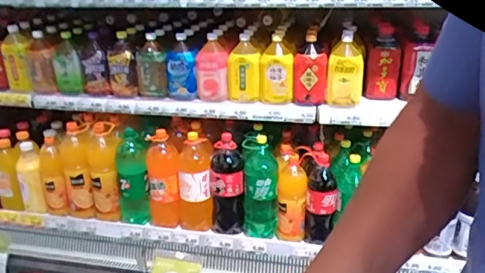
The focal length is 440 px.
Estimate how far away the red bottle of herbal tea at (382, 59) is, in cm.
126.2
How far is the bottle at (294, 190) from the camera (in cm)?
130.9
